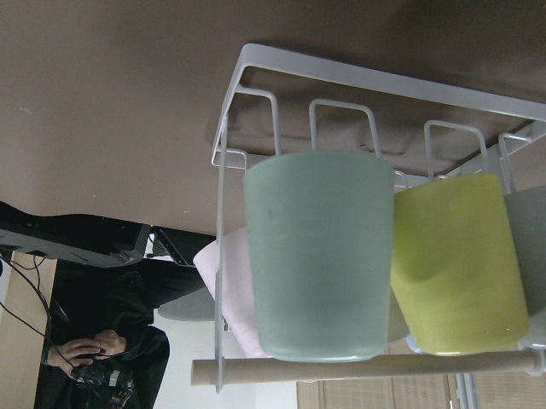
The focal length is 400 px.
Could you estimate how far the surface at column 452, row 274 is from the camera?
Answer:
189 millimeters
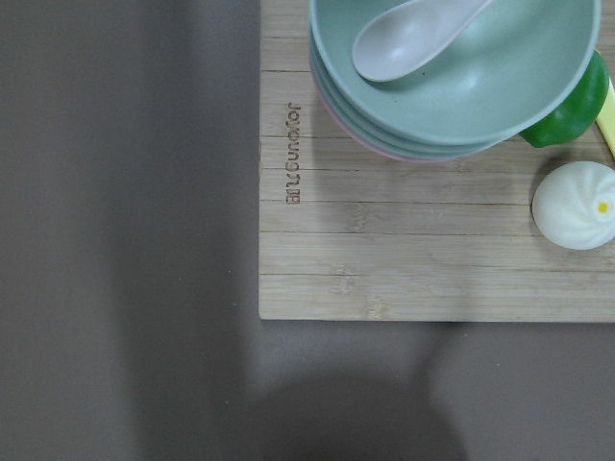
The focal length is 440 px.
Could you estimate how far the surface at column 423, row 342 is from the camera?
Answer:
336 millimeters
